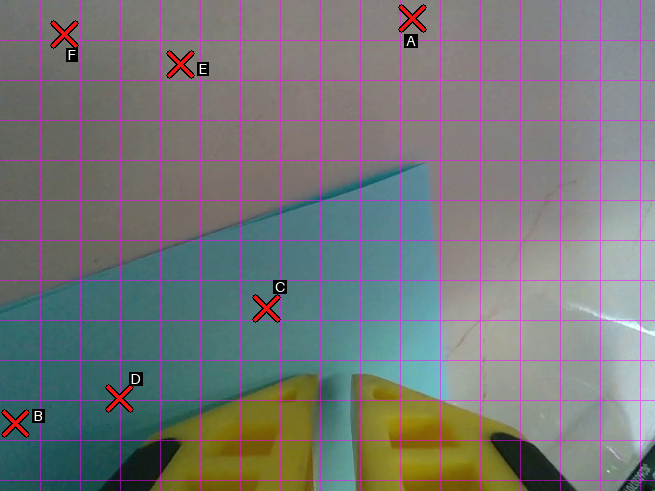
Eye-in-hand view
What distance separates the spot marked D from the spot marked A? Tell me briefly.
Close to 10 centimetres.

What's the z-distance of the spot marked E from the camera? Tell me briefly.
7 centimetres or so.

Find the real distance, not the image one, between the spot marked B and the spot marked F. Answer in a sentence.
They're about 6 centimetres apart.

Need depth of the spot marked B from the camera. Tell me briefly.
7 centimetres or so.

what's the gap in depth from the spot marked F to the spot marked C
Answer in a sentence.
I'd say 3 centimetres.

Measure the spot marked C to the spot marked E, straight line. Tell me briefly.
Just about 5 centimetres.

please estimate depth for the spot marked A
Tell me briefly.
9 centimetres from the camera.

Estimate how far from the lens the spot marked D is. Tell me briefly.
7 centimetres or so.

